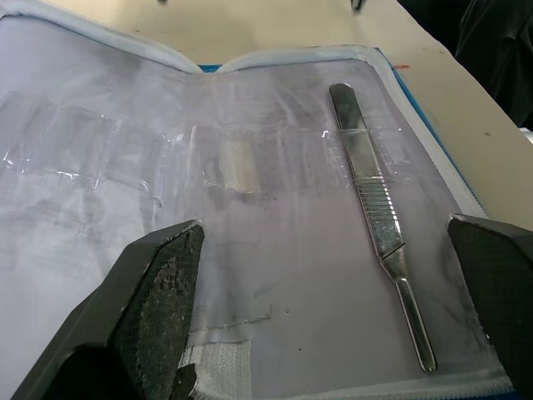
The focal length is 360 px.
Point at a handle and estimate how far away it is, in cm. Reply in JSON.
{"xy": [424, 349], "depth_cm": 7.9}
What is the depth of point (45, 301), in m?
0.086
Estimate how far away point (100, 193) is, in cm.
10.9
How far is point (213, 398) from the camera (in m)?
0.074
